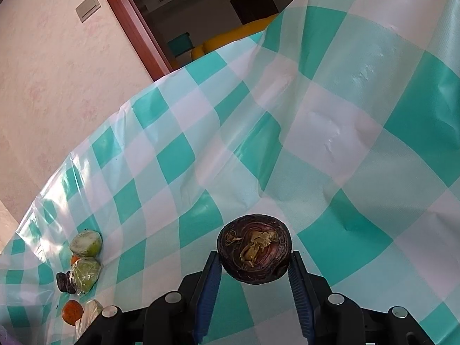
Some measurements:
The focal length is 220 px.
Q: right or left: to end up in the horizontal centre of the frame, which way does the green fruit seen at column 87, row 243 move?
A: Right
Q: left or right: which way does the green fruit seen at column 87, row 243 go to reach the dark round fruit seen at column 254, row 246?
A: Right
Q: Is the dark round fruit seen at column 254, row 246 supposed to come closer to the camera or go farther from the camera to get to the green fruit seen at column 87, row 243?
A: Farther
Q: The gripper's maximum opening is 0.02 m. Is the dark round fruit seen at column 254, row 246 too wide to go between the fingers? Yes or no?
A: Yes
